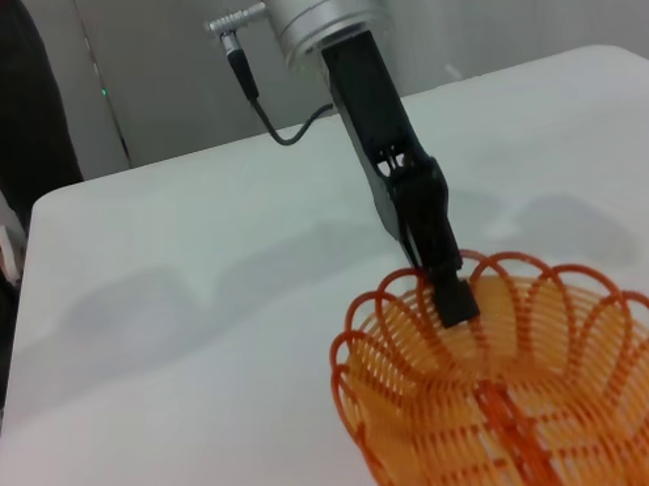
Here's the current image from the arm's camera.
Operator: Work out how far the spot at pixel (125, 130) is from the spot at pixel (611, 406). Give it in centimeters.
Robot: 183.2
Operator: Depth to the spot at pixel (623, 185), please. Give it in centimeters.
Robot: 59.0
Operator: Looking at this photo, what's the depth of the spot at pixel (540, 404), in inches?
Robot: 15.8
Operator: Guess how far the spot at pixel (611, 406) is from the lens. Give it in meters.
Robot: 0.390
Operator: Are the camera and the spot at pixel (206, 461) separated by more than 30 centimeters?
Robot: Yes
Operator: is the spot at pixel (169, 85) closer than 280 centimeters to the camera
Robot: Yes
